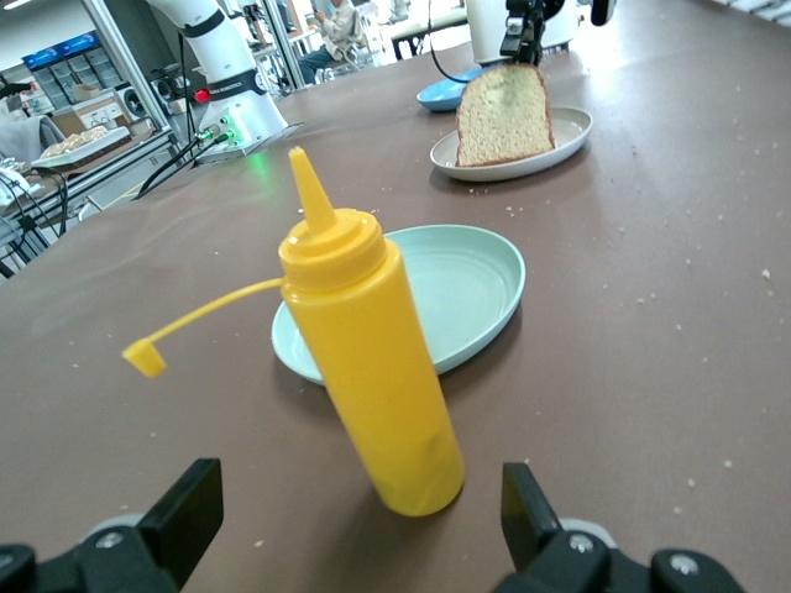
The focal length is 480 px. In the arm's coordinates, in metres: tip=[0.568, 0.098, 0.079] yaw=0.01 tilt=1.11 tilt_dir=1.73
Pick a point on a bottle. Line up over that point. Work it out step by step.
Bottle: at (347, 295)
Spot straight below the gripper: (430, 585)
Offset right in the picture ~ 0.009 m (measured parallel to the ground, though from here the point appears left of the landing spot)
Offset up in the picture ~ 0.034 m
Picture right, in the arm's axes = (cos(yaw), sin(yaw)) = (cos(0.01), sin(0.01)) = (1.000, 0.010)
Picture up, in the arm's axes = (-sin(yaw), cos(yaw)) = (-0.010, 1.000)
Move = offset right * picture right + offset up * picture up = 0.009 * (1.000, 0.010) + 0.034 * (-0.010, 1.000) = (0.009, 0.034) m
Goal = tip + move = (0.568, 0.098) + (0.009, 0.034) = (0.577, 0.132) m
Length of the move = sqrt(0.009**2 + 0.034**2) = 0.035 m
Lined up to begin with (within 0.02 m)? 0.035 >= 0.02, so no
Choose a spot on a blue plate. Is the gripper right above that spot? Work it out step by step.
Blue plate: at (465, 271)
Spot straight below the gripper: (430, 585)
Offset right in the picture ~ 0.047 m
Offset up in the picture ~ 0.237 m
Picture right, in the arm's axes = (cos(yaw), sin(yaw)) = (cos(0.01), sin(0.01)) = (1.000, 0.010)
Picture up, in the arm's axes = (-sin(yaw), cos(yaw)) = (-0.010, 1.000)
Move = offset right * picture right + offset up * picture up = 0.047 * (1.000, 0.010) + 0.237 * (-0.010, 1.000) = (0.045, 0.237) m
Goal = tip + move = (0.568, 0.098) + (0.045, 0.237) = (0.613, 0.335) m
Length of the move = sqrt(0.045**2 + 0.237**2) = 0.241 m
Lined up (within 0.02 m)? 0.241 >= 0.02, so no
